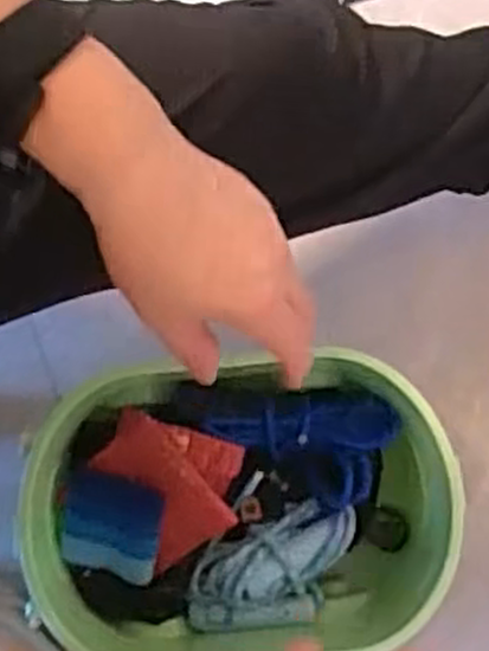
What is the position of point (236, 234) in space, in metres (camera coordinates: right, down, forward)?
(-0.004, -0.039, 0.382)

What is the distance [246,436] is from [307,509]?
7.6 centimetres

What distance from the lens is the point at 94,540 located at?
0.695 metres

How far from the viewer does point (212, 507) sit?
0.676m

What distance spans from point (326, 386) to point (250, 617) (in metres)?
0.182

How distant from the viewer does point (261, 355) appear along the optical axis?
0.651m

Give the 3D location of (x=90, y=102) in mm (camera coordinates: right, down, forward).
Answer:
(-61, -88, 350)

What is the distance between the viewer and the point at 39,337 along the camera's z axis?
777mm

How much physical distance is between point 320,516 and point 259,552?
0.176 feet

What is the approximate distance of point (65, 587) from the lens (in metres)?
0.683

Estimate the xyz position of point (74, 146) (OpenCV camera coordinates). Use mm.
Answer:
(-67, -71, 349)

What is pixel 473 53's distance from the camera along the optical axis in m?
0.642

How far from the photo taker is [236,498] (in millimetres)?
685

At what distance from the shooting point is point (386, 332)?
79.7cm

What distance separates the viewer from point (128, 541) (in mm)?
687

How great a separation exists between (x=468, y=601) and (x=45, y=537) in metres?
0.351
